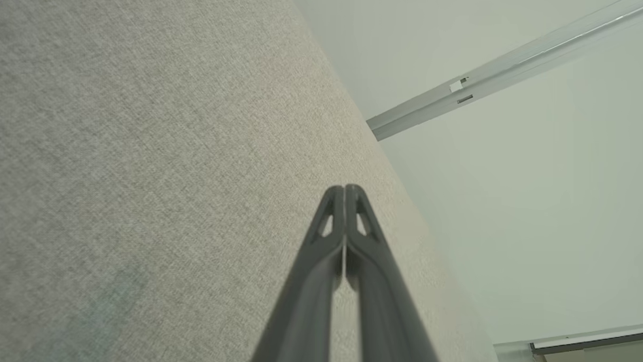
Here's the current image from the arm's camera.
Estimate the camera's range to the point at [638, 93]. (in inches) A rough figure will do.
23 inches
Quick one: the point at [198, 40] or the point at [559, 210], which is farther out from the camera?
The point at [559, 210]
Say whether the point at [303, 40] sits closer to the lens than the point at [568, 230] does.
Yep
